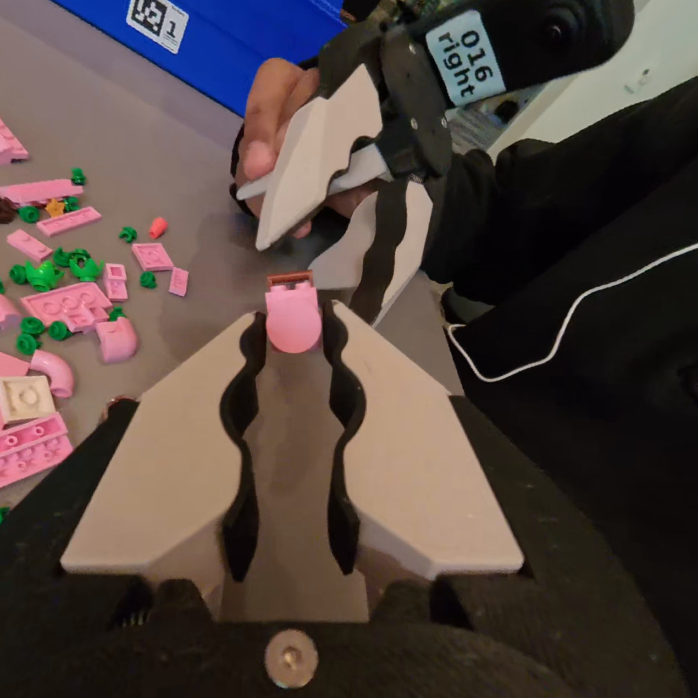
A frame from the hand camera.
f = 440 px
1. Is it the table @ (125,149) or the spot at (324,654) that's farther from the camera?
The table @ (125,149)
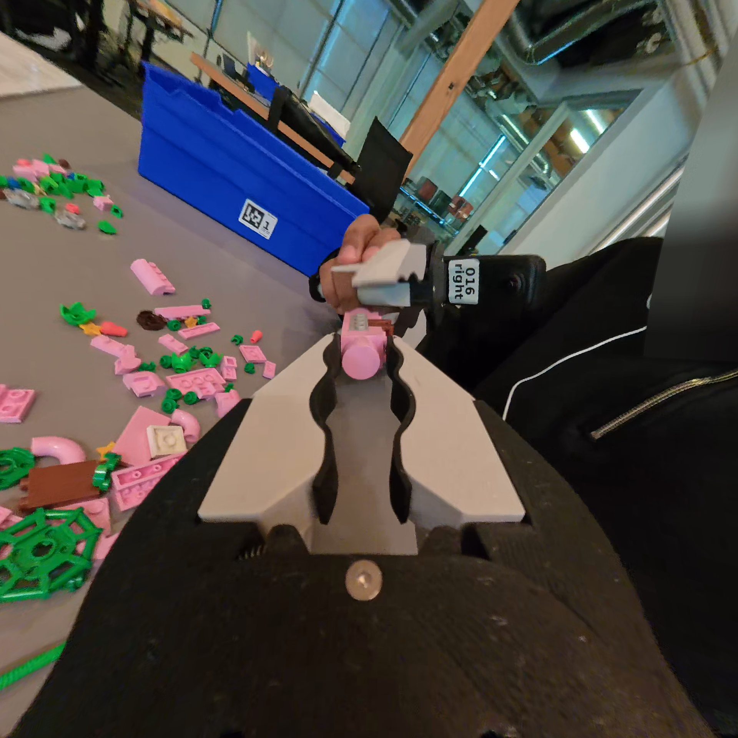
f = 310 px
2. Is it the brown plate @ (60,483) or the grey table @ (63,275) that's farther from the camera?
The grey table
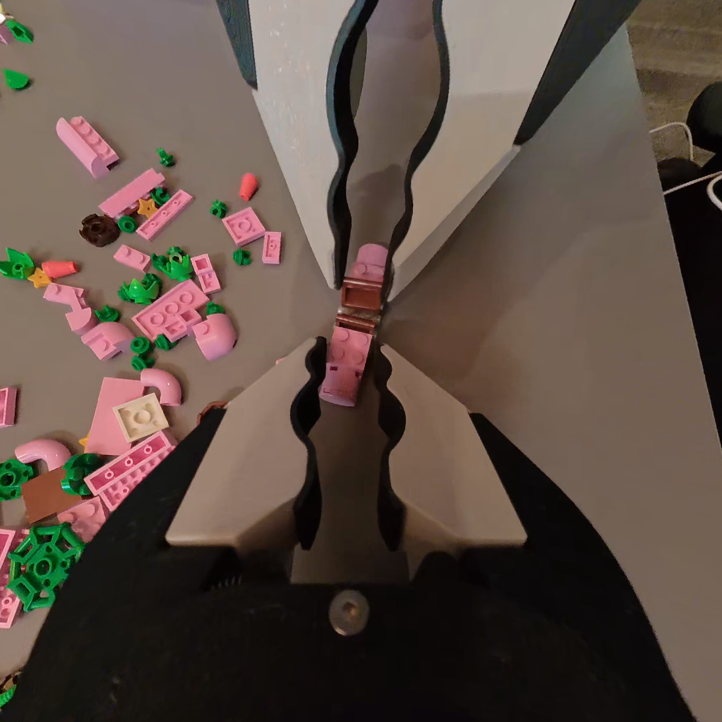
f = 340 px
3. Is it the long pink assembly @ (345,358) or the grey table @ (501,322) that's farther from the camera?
The grey table
